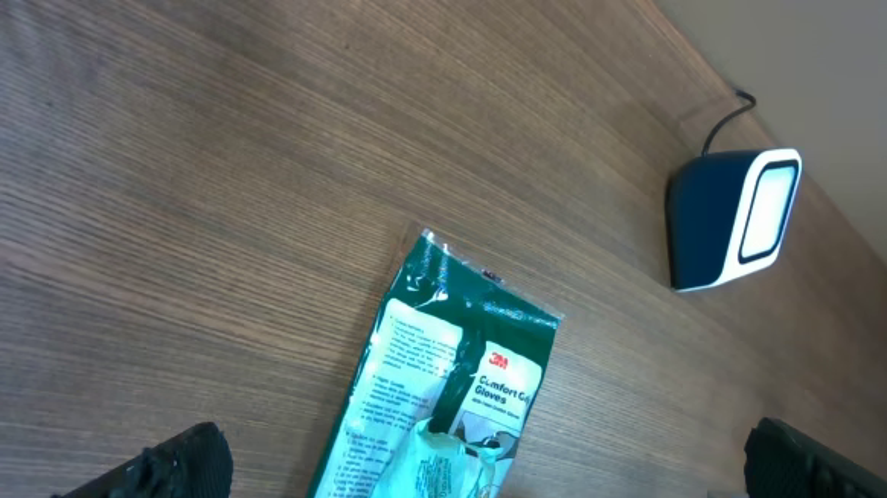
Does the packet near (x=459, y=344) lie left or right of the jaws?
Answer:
Pretty sure it's left.
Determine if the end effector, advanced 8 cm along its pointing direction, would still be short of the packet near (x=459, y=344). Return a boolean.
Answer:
True
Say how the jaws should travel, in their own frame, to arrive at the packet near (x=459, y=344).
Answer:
Move 1.8 cm left, 10.3 cm down and 18.8 cm forward.
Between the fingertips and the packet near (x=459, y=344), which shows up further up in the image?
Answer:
In the image, the packet near (x=459, y=344) appears further up.
